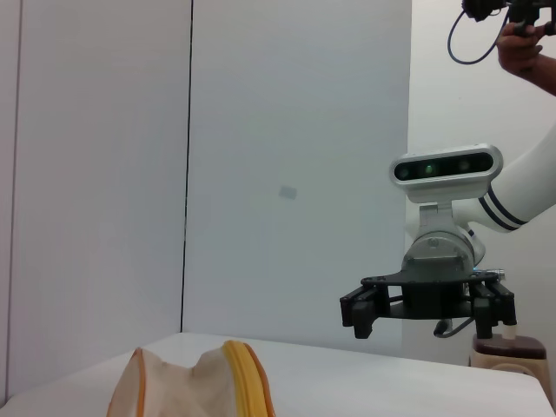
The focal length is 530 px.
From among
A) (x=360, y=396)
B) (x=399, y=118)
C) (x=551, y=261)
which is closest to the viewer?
(x=360, y=396)

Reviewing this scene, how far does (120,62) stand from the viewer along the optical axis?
31.14 inches

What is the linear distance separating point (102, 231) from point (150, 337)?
23.3cm

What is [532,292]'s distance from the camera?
217.2cm

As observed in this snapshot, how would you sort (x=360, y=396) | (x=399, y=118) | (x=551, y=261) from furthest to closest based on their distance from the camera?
(x=551, y=261) → (x=399, y=118) → (x=360, y=396)

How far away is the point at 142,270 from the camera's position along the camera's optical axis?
88.0 cm

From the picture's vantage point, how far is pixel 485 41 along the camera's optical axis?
2277 mm

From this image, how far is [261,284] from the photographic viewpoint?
0.960 m

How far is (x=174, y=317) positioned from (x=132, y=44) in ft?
1.578

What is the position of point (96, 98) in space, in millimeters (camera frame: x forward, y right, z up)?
(754, -248, 159)

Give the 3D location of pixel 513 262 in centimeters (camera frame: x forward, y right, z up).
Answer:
(218.0, 98.6, -21.2)

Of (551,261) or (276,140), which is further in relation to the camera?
(551,261)

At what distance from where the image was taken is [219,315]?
0.983m

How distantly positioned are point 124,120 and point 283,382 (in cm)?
45.3

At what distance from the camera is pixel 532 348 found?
2168 millimetres

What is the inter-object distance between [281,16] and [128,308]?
55.7 cm

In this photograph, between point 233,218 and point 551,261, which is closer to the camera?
point 233,218

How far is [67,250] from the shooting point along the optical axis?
0.718 m

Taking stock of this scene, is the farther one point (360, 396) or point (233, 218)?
point (233, 218)

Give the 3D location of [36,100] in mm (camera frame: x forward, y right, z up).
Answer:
(662, -291, 137)

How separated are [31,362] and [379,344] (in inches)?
21.24

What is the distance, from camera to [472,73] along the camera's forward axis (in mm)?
2318

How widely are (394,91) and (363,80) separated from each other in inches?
2.23
